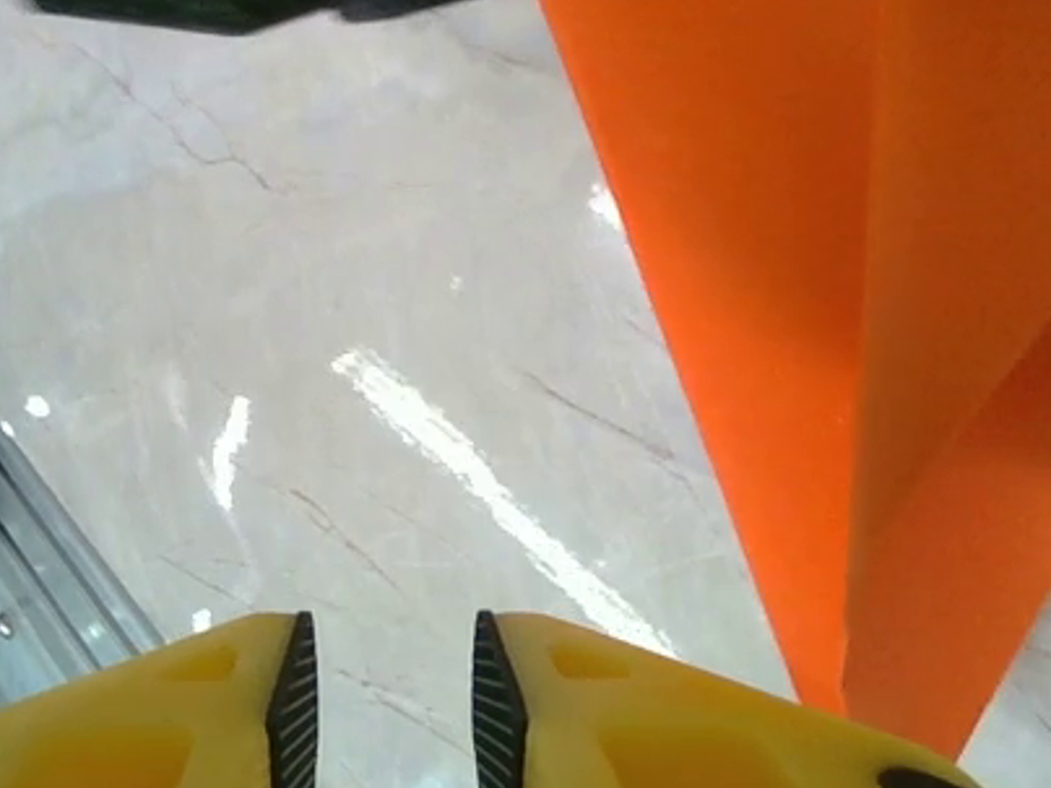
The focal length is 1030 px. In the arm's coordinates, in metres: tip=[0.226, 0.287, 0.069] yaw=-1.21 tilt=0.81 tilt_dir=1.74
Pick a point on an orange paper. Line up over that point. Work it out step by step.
Orange paper: pixel (906, 133)
Where the gripper would land: (723, 445)
Gap right in the picture ≈ 0.018 m
Gap up in the picture ≈ 0.042 m
Picture right, in the arm's axes = (cos(yaw), sin(yaw)) = (cos(-1.21), sin(-1.21)) = (0.353, -0.936)
Picture up, in the arm's axes = (-sin(yaw), cos(yaw)) = (0.936, 0.353)
Move = gap right × picture right + gap up × picture up = 0.018 × (0.353, -0.936) + 0.042 × (0.936, 0.353) = (0.046, -0.002) m
New position = tip + move = (0.226, 0.287) + (0.046, -0.002) = (0.272, 0.285) m
Distance to move = √(0.046² + (-0.002)²) = 0.046 m
Lined up before the move (within 0.02 m)? 0.046 ≥ 0.02, so no
